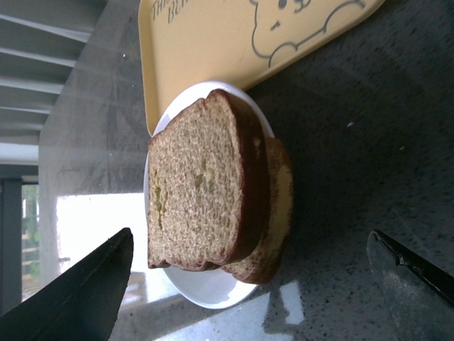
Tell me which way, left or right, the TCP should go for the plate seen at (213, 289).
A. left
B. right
A.

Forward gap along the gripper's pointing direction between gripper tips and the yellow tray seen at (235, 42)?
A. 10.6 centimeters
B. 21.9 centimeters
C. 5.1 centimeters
B.

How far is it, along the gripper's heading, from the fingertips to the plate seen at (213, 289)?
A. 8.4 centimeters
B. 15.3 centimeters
A.

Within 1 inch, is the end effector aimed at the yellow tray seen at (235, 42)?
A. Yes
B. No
B.

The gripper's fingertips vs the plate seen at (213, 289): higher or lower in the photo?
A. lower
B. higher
B.

